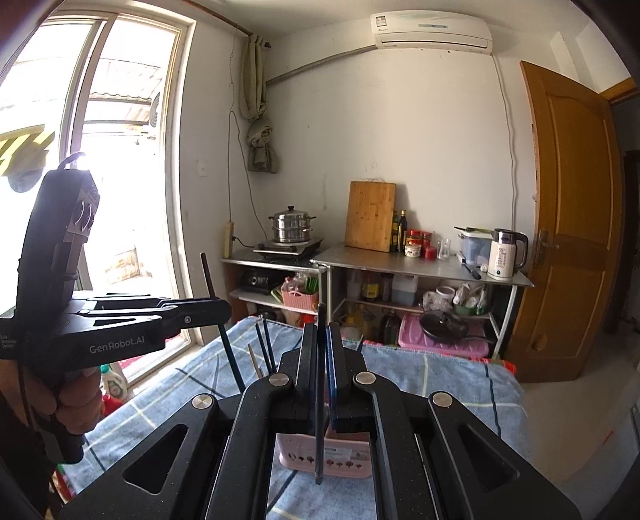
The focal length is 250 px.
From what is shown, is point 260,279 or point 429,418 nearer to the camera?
point 429,418

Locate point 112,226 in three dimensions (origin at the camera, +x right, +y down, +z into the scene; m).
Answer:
(-2.877, -0.596, 2.511)

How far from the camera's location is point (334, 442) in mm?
242

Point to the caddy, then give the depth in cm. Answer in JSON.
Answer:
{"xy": [340, 460], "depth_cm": 25.9}

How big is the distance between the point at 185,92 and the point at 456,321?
202.8cm

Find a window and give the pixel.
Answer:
[100,200]

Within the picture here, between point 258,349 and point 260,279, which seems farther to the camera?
point 260,279

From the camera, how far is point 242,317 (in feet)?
5.740

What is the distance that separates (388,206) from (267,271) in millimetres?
884

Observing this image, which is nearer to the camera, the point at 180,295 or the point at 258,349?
the point at 258,349

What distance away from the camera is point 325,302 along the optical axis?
1.359m

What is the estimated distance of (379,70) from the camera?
1.235m

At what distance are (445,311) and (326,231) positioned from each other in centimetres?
95.6

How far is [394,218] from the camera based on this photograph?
147.4 cm

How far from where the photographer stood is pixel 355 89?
134.6cm

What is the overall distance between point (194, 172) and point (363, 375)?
1490 millimetres

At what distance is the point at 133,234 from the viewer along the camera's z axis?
9.028ft

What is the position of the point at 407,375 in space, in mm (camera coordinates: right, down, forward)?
(195, 232, 480)

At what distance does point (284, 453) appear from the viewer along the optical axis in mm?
280
